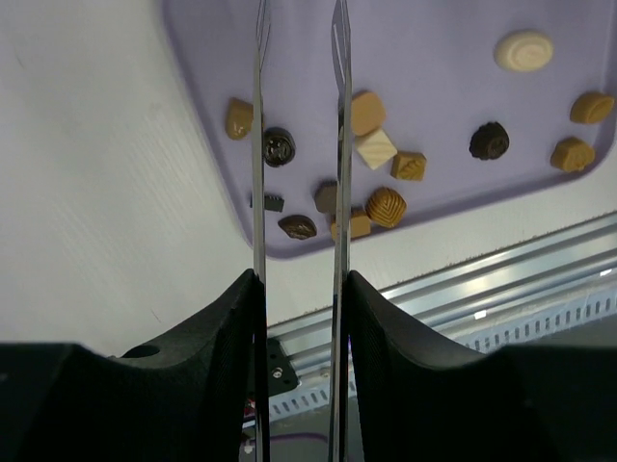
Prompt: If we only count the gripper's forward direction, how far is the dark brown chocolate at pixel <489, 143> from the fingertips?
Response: 6 in in the pointing direction.

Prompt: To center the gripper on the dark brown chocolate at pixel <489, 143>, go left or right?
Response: Hmm, right.

